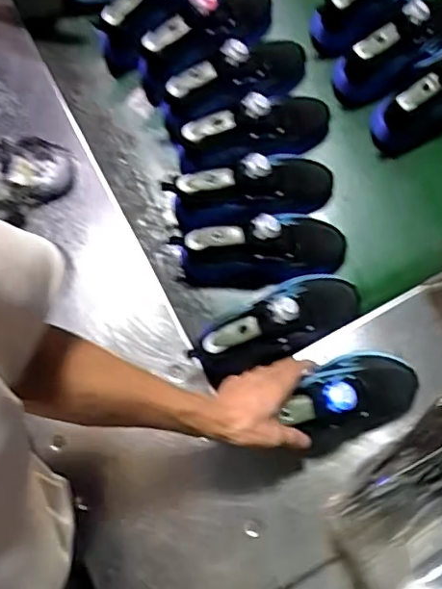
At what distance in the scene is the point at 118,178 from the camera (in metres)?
0.861

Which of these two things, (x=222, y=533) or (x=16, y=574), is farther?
(x=222, y=533)

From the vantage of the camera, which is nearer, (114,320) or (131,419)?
(131,419)

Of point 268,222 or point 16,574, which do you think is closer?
point 16,574

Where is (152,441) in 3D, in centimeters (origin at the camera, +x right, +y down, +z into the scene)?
(-8.9, 19.2, 76.7)

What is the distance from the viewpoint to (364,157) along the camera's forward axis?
87.0 cm

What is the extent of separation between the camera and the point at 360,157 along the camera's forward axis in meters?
0.868

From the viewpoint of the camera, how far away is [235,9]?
80.6cm

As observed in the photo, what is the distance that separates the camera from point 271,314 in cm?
68.9

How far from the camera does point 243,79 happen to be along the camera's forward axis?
30.64 inches

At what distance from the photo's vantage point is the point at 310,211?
2.703 ft

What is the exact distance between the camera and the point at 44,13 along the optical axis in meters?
0.906

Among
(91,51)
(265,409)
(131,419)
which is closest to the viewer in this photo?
(131,419)

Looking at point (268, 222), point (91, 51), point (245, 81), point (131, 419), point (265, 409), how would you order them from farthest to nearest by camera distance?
point (91, 51) → point (245, 81) → point (268, 222) → point (265, 409) → point (131, 419)

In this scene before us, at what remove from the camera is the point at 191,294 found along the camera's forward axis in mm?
818

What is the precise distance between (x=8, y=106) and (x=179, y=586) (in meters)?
0.701

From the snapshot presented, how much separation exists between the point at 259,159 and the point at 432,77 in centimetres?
27.0

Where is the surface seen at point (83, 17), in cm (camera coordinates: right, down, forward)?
(-22.0, -44.4, 89.0)

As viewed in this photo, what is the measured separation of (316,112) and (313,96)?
2.6cm

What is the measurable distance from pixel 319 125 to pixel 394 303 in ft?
0.948

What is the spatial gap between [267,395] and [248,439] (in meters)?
0.053

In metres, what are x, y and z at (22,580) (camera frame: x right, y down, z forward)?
(-0.116, 0.168, 0.354)

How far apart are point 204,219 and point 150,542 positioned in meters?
0.426
